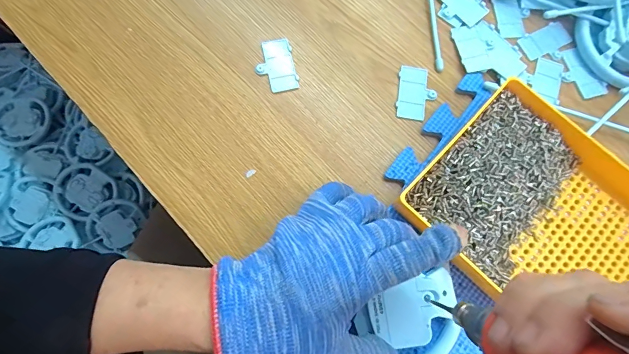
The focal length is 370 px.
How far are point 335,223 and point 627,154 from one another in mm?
297

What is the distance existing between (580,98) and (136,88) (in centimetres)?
42.1

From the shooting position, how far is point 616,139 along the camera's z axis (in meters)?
0.350

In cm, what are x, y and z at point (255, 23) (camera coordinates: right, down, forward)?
(-5.8, -15.1, 35.4)

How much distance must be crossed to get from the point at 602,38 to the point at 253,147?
1.159ft

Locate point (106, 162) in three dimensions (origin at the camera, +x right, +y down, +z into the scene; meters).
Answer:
(-0.398, -0.029, 0.698)

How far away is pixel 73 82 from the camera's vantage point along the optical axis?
0.330 meters

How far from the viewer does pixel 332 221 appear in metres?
0.253

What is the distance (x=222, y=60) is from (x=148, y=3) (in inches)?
3.91

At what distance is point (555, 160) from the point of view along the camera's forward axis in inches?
12.19

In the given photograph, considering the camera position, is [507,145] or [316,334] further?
[507,145]

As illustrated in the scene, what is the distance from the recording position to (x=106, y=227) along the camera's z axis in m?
0.654

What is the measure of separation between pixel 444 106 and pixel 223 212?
21.8 cm

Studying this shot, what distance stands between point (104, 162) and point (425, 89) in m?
0.619

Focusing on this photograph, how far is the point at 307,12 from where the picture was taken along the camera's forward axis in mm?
361

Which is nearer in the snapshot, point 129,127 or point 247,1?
point 129,127

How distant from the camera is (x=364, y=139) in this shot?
33.3 cm

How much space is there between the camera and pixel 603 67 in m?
0.357

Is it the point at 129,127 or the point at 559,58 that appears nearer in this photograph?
the point at 129,127

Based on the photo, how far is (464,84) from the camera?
345 millimetres

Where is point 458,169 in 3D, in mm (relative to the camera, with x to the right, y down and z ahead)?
(112, -6, 288)

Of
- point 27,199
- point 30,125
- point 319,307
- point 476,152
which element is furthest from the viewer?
point 30,125

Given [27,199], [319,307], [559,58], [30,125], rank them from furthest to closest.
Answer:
[30,125] > [27,199] > [559,58] > [319,307]
